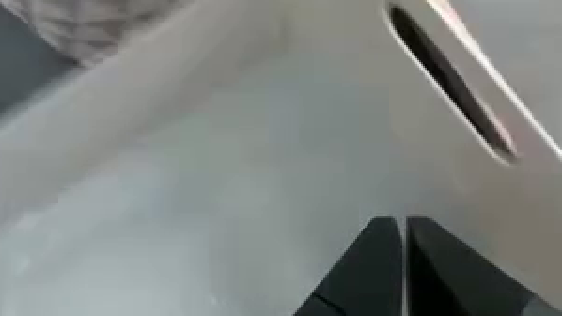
Question: depth of pixel (12, 34)
a: 17.9 cm
b: 31.6 cm
Answer: b

Question: I need to know which is nearer the camera, pixel (553, 4) or pixel (62, 241).
a: pixel (62, 241)
b: pixel (553, 4)
Answer: a

Question: Depth of the white basket @ (190, 205) from the viewer?
a: 28.7 cm
b: 10.2 cm
c: 17.1 cm
Answer: a

Question: Could you estimate how far pixel (322, 162) is from the camera?
a: 9.5 cm
b: 16.5 cm
c: 28.4 cm
Answer: c

